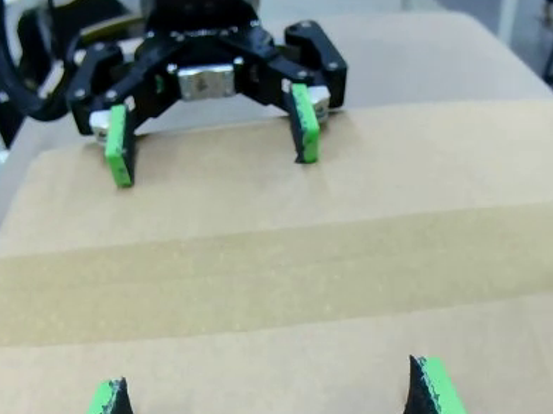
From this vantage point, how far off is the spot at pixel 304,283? 190 mm
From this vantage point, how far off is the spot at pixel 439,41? 625 mm
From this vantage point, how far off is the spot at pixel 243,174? 253 mm
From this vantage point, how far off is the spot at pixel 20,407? 148 mm
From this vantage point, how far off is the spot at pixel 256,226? 219 mm
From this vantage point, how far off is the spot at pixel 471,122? 278 mm
